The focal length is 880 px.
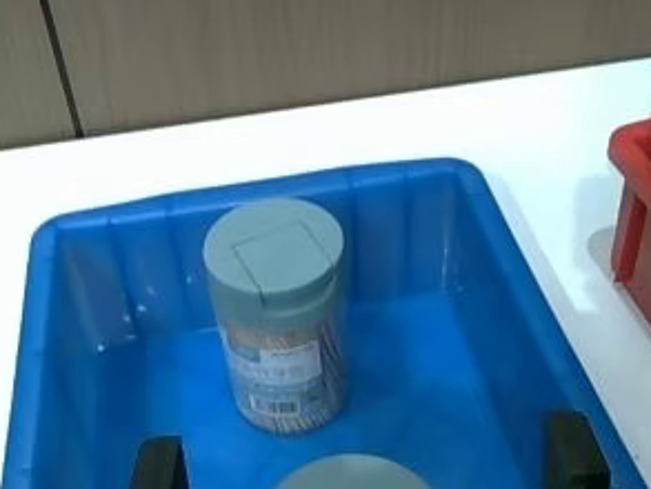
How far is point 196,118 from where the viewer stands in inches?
20.62

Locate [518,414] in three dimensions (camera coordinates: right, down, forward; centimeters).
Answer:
(6.9, 6.0, 32.0)

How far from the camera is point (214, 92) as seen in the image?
513 millimetres

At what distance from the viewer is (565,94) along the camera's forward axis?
53.1cm

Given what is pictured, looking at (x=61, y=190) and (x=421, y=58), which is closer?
(x=61, y=190)

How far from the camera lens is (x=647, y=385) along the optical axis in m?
0.366

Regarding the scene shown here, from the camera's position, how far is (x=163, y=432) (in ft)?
1.142

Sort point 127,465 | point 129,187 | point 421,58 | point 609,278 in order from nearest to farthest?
1. point 127,465
2. point 609,278
3. point 129,187
4. point 421,58

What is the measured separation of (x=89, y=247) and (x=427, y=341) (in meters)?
0.145

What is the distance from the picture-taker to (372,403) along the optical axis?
1.162ft

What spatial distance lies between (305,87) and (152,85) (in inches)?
3.59

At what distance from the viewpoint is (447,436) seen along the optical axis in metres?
0.341

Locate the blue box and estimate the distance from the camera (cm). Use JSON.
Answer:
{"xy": [514, 314], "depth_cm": 30.9}

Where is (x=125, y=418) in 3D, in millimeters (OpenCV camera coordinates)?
(-79, 68, 353)

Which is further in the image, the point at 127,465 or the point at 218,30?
the point at 218,30

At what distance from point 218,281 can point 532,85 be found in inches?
12.41

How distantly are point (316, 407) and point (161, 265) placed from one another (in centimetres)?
8.5

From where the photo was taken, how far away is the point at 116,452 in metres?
0.342
